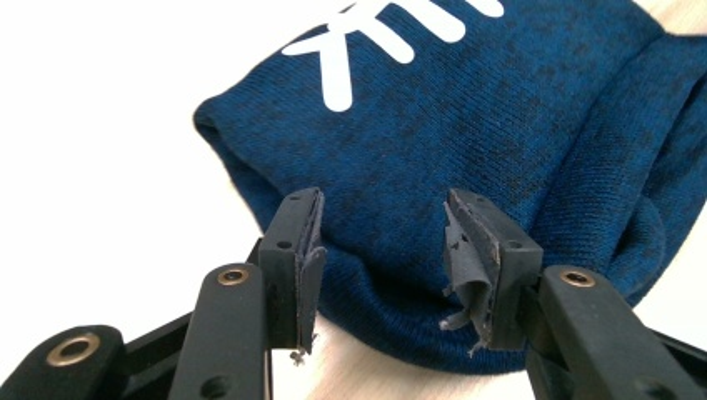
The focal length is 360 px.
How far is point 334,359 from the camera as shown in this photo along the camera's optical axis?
126 millimetres

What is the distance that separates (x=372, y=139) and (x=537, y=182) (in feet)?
0.191

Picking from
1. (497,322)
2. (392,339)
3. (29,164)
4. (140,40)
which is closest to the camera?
(497,322)

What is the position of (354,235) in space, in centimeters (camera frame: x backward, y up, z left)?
(-12.2, -1.2, 0.0)

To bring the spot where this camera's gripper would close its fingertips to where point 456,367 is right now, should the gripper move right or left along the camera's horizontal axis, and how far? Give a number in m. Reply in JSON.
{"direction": "right", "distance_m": 0.021}

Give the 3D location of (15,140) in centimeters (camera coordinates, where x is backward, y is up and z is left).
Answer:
(-18.5, 3.1, 17.4)

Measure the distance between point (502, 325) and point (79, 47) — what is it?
0.931 feet

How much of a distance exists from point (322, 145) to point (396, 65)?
0.143 ft

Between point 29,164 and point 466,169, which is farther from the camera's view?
point 29,164

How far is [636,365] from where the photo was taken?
0.048 m

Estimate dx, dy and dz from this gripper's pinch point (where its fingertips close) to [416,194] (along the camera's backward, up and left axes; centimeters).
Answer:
(-1.1, 1.0, -1.2)

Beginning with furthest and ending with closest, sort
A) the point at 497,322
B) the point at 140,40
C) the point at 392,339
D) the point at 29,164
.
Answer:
the point at 140,40, the point at 29,164, the point at 392,339, the point at 497,322

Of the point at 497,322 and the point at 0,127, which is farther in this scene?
the point at 0,127

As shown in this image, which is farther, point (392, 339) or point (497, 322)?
point (392, 339)

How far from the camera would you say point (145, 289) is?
141 millimetres

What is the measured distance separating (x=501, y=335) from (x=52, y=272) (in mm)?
168

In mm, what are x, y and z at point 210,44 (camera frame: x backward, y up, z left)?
(-227, 98, 90)

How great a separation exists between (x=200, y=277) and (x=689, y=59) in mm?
219

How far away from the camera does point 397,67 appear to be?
13.8cm

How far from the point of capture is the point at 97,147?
18.2cm

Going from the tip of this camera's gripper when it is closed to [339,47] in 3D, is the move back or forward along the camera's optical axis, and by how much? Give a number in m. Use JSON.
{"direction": "forward", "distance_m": 0.027}

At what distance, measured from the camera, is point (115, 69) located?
215mm

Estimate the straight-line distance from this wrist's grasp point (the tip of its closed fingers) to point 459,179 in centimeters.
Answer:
3.3

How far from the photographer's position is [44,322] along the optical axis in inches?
5.31

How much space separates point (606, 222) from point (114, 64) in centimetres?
26.3

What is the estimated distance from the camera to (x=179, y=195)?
165 millimetres

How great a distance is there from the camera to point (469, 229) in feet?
0.285
